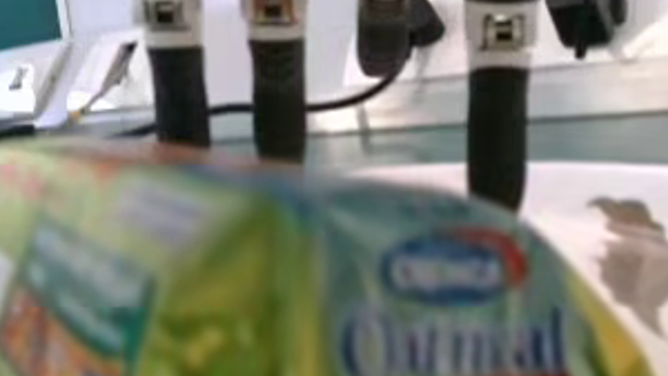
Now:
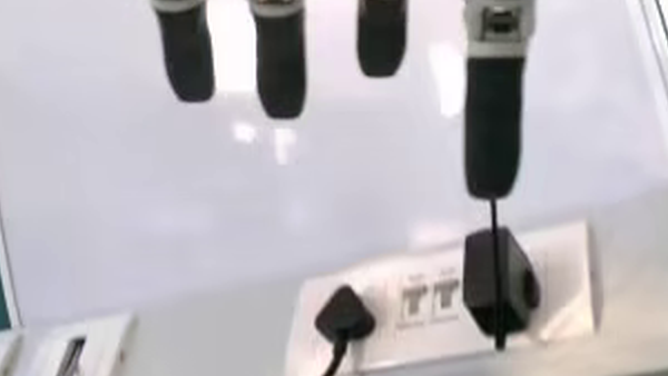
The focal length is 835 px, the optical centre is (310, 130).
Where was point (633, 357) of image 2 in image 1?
out of view
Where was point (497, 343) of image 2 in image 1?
[577, 55]
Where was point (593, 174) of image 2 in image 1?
out of view
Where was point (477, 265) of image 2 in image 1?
out of view
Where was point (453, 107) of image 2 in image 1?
out of view
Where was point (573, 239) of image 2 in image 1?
out of view
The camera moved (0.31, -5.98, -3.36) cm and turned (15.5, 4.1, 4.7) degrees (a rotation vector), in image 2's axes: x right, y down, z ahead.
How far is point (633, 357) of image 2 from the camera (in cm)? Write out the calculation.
Same point in image 1: out of view, so can't triangulate
Depth by eye ≈ 47.3 cm
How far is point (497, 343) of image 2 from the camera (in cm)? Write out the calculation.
Same point in image 1: (577, 55)
Lens distortion: too large to triangulate
Depth by eye ≈ 50.0 cm
